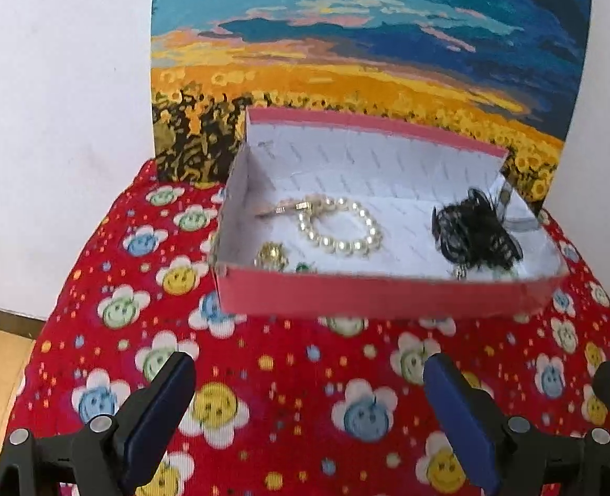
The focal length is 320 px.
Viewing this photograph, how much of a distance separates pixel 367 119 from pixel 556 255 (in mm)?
217

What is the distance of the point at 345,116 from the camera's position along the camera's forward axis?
0.28 m

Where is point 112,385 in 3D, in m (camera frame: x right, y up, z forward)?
(-0.121, -0.084, 0.164)

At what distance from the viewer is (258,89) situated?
29.2 cm

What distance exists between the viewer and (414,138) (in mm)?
299

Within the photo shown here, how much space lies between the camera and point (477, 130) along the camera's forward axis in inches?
12.29

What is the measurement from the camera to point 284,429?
0.16 m

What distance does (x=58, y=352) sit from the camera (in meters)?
0.17

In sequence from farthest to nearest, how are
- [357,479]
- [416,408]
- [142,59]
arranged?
[142,59], [416,408], [357,479]

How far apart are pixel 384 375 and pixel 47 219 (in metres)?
0.58

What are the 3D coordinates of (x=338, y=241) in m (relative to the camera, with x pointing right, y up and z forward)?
(0.028, 0.005, 0.267)

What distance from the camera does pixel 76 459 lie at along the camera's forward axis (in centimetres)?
4.9

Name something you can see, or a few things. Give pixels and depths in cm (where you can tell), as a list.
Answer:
- pink box (371, 295): 20.0 cm
- pink clip (280, 207): 29.0 cm
- black lace ornament (474, 238)
- sunflower-field painting (371, 39): 26.3 cm
- pearl bracelet (342, 235)

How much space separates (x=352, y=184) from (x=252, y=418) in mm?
256

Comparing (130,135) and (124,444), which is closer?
(124,444)

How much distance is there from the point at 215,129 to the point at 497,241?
29.5 centimetres

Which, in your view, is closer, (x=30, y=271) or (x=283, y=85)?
(x=283, y=85)

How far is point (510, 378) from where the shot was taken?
0.19 meters
